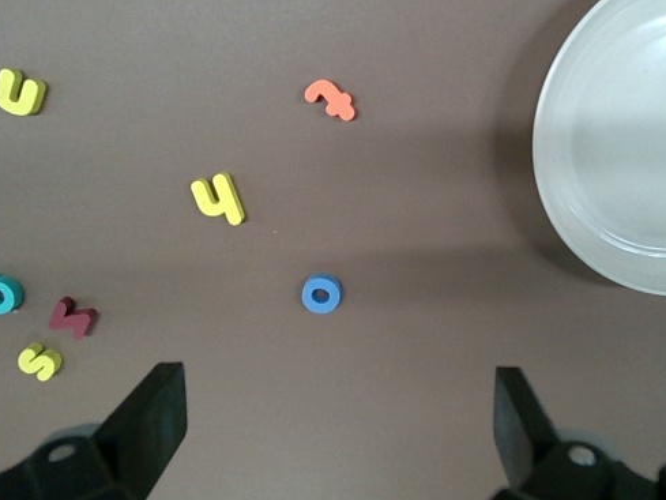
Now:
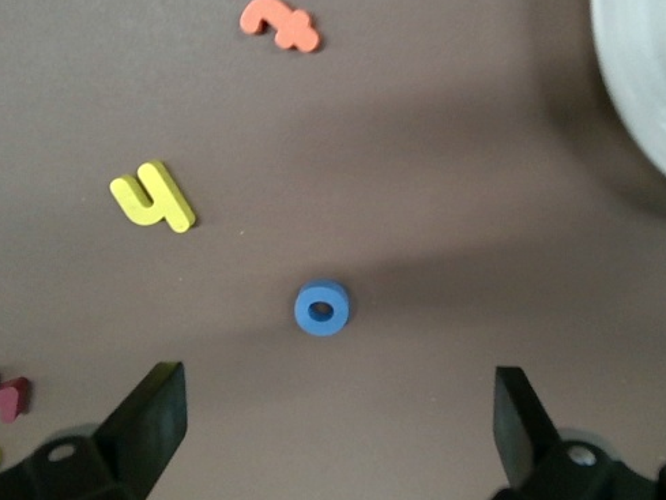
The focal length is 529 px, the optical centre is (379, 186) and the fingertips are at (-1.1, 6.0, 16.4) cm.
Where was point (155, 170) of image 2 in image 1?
[225, 179]
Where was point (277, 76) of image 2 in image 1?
[321, 131]
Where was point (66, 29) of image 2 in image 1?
[181, 74]
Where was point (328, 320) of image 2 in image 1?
[325, 302]
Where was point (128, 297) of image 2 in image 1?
[184, 264]
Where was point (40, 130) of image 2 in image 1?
[148, 138]
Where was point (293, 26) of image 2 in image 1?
[339, 102]
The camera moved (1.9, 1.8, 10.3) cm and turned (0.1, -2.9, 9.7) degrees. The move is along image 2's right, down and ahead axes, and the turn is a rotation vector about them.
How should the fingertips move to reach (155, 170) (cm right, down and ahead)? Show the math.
Match in image 1: (225, 179)
Lens distortion: small
Corrected for the turn = (225, 179) rotated by (-0.1, 2.9, -9.7) degrees = (255, 203)
Parallax in x = 255 - 155 = 100 px
Pixels from centre = 255 - 379 = -124 px
Depth = (focal length * move right - pixels from centre * move ahead) / parallax = (529 * 1.9 - (-124) * 10.3) / 100 = (1005.1 - (-1277.2)) / 100 = 2282.3 / 100 = 22.8 cm
Right of the camera = (x - centre x) * depth / focal length = (155 - 379) * 22.8 / 529 = -9.7 cm
Down from the camera = (y - centre y) * depth / focal length = (170 - 186) * 22.8 / 529 = -0.7 cm
From the fingertips = (right, down, depth) - fingertips = (-9.7, -0.7, 22.8) - (-1.1, 6.0, 16.4) = (-8.6, -6.7, 6.4) cm
Between the fingers? no
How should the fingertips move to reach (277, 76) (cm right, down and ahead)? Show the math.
Match in image 1: (321, 131)
Lens distortion: small
Corrected for the turn = (321, 131) rotated by (-0.1, 2.9, -9.7) degrees = (340, 140)
Parallax in y = 140 - 76 = 64 px
Pixels from centre = 140 - 186 = -46 px
Depth = (focal length * move down - pixels from centre * move ahead) / parallax = (529 * 1.8 - (-46) * 10.3) / 64 = (952.2 - (-473.8)) / 64 = 1426 / 64 = 22.3 cm
Right of the camera = (x - centre x) * depth / focal length = (277 - 379) * 22.3 / 529 = -4.3 cm
Down from the camera = (y - centre y) * depth / focal length = (76 - 186) * 22.3 / 529 = -4.6 cm
From the fingertips = (right, down, depth) - fingertips = (-4.3, -4.6, 22.3) - (-1.1, 6.0, 16.4) = (-3.2, -10.6, 5.9) cm
Between the fingers? no
